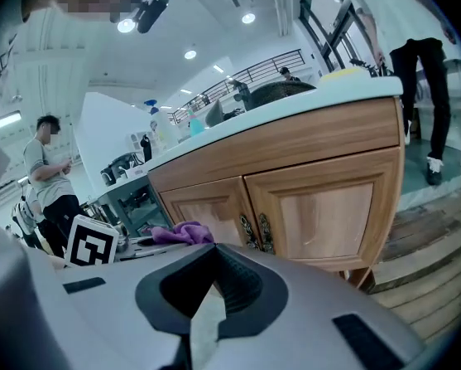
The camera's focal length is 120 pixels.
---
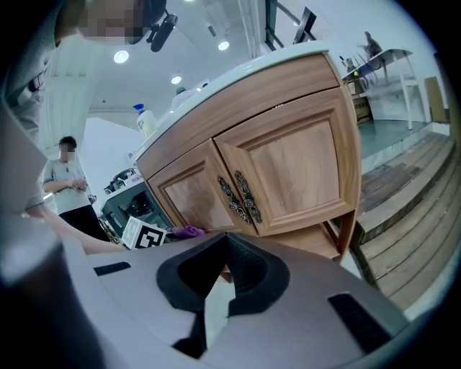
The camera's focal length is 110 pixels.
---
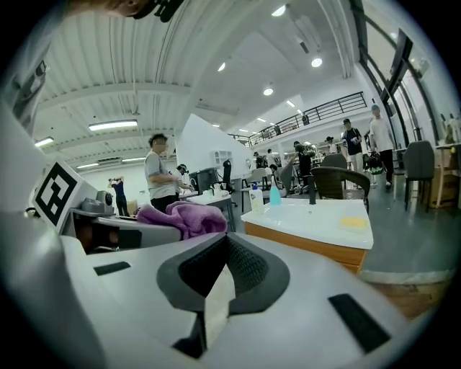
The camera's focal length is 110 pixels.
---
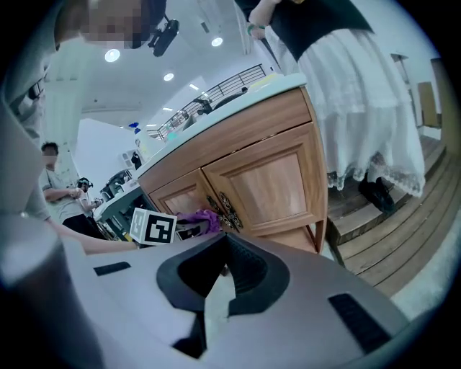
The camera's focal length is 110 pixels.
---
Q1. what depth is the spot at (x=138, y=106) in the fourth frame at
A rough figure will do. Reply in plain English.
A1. Somewhere near 337 cm.

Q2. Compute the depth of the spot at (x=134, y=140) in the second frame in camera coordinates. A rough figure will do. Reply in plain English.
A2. Looks like 309 cm.

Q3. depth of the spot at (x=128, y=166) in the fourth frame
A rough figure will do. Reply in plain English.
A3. About 270 cm from the camera.

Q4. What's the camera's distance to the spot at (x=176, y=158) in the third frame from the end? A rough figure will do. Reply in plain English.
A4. The depth is 25 cm.

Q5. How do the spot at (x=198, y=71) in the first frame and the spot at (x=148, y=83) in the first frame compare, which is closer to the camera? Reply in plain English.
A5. The spot at (x=148, y=83) in the first frame is the nearer one.

